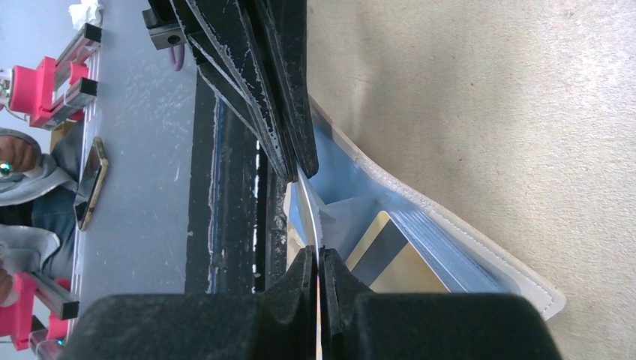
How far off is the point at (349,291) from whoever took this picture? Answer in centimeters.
8.8 centimeters

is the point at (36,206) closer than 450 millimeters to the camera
no

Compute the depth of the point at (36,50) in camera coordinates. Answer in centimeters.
178.2 centimeters

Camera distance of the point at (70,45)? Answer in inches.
27.3 inches

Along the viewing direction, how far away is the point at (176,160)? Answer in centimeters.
37.6 centimeters

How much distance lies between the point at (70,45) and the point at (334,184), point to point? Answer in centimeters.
81.4 centimeters

